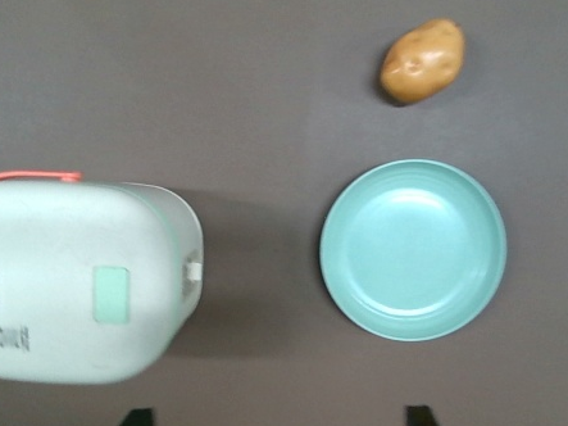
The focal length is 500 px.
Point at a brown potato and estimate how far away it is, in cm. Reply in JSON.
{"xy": [422, 62], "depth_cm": 47.6}
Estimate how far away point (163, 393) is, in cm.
57.2
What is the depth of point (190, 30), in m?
0.52
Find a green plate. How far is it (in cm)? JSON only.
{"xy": [412, 249], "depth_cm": 54.6}
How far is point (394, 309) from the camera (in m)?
0.55
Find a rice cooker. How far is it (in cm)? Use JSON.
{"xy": [60, 282], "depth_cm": 37.0}
